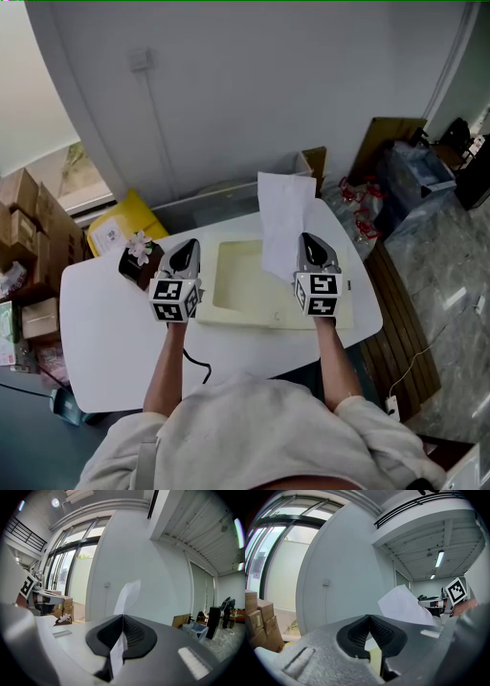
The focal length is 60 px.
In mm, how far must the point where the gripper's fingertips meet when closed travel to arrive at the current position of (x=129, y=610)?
870

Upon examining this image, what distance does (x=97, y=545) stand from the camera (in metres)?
1.048

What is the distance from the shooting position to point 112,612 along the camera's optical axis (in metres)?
0.906

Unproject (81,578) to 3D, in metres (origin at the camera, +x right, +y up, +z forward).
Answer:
(-1.122, 0.212, 1.340)

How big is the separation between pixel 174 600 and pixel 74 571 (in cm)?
261.7

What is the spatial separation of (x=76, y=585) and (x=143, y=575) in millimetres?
1664

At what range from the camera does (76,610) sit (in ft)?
4.150

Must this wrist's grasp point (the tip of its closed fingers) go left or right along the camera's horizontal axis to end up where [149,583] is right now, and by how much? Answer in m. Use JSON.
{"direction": "right", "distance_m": 0.448}

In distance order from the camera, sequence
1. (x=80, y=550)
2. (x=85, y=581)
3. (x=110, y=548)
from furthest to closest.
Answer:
1. (x=80, y=550)
2. (x=85, y=581)
3. (x=110, y=548)

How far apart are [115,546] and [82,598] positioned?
1436mm

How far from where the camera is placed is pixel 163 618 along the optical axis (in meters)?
0.871

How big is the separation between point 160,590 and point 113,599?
33.33 inches

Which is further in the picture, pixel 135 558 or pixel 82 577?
pixel 82 577

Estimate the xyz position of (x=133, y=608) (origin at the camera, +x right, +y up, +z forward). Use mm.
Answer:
(163, -346, 907)

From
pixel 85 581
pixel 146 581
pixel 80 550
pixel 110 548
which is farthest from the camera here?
pixel 80 550

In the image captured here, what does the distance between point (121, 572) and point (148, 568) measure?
19.54 inches

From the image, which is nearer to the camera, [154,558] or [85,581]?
[154,558]

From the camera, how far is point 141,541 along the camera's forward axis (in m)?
1.045

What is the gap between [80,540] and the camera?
1.323 m

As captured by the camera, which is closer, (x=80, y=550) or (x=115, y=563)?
(x=115, y=563)

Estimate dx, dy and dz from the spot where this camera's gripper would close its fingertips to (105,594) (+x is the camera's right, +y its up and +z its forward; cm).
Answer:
(-30.1, -6.4, 83.8)

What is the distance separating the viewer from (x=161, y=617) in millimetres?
874

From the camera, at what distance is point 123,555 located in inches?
39.93

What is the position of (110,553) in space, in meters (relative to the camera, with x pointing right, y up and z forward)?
(-0.261, 0.650, 1.026)

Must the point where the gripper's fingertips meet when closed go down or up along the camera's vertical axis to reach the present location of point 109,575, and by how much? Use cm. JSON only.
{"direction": "up", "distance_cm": 25.1}

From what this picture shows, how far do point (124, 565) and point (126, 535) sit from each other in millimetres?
804

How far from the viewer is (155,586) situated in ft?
3.075
